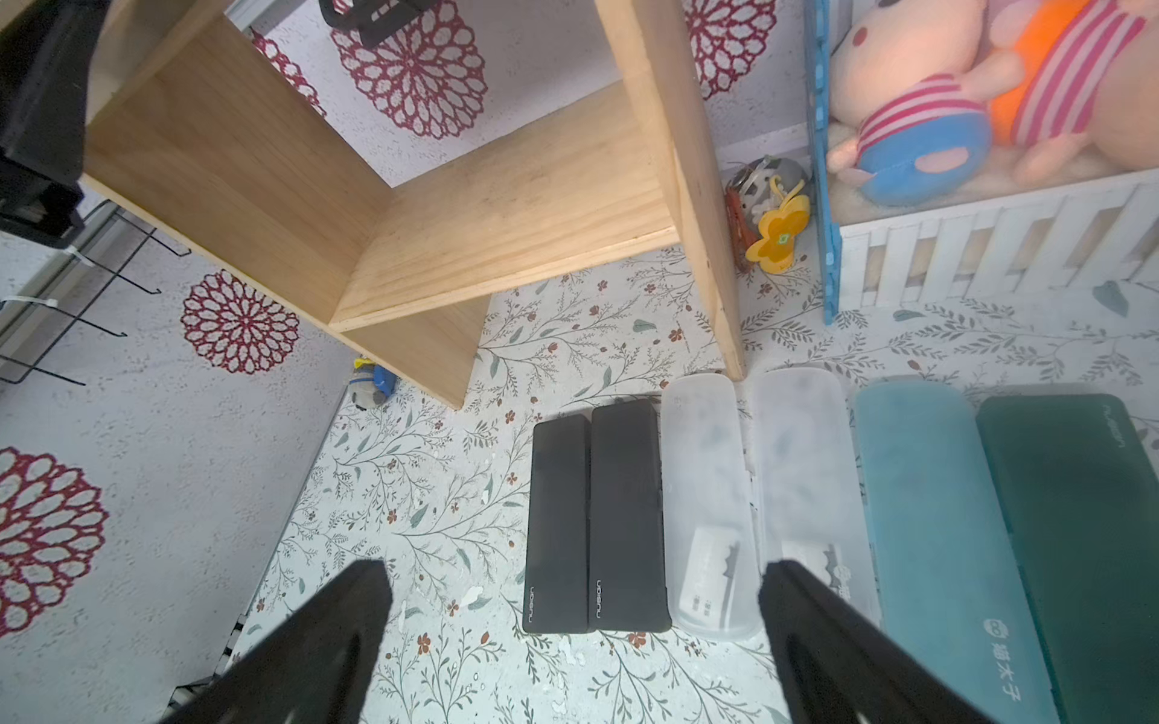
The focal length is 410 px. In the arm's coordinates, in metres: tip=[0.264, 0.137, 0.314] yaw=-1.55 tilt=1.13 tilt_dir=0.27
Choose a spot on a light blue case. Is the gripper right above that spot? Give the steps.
Light blue case: at (955, 612)
Where the gripper would land: (755, 639)
Offset right in the image ≈ 0.129 m
Offset up in the image ≈ 0.013 m
Image right, in the arm's axes = (cos(yaw), sin(yaw)) = (cos(-1.55), sin(-1.55)) = (0.021, -1.000)
Image up, in the arm's axes = (-sin(yaw), cos(yaw)) = (1.000, 0.021)
Move = offset right * image right + offset up * image up = 0.129 * (0.021, -1.000) + 0.013 * (1.000, 0.021) = (0.016, -0.129) m
Target = tip + move = (0.264, 0.137) + (0.016, -0.129) = (0.280, 0.008) m
Distance to move = sqrt(0.016^2 + (-0.129)^2) = 0.130 m
Lined up (within 0.02 m)? 0.130 >= 0.02, so no
